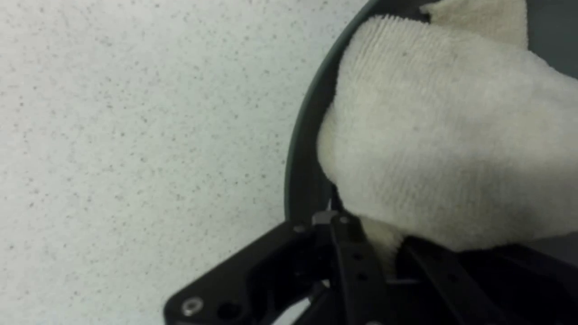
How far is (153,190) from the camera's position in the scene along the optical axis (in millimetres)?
198

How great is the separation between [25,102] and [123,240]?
9.9 cm

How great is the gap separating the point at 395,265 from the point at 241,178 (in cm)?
10.3

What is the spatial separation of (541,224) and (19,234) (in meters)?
0.28

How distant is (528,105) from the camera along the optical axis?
11.6cm

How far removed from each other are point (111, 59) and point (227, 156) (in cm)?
8.2

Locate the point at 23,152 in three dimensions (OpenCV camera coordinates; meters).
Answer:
(-0.161, -0.007, 0.200)

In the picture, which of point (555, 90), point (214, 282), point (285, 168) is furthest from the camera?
point (285, 168)

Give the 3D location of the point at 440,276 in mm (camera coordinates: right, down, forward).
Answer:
(40, 30, 89)

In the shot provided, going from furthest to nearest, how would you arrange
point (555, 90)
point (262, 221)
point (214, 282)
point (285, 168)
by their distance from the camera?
1. point (262, 221)
2. point (285, 168)
3. point (555, 90)
4. point (214, 282)

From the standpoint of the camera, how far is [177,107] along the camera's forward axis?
185mm

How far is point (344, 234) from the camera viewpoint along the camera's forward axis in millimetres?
116

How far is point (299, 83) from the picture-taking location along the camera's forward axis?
17.7cm

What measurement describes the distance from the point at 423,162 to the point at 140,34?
0.16m

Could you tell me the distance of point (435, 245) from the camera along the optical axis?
104 millimetres

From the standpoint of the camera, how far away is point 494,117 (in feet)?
0.38

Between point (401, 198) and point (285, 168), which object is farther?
point (285, 168)

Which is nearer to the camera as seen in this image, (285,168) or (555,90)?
(555,90)

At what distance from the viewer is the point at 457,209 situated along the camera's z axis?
114mm

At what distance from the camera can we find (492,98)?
118 millimetres

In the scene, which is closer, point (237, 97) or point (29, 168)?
point (237, 97)

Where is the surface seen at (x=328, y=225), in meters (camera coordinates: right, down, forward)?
(0.015, 0.024, 0.128)
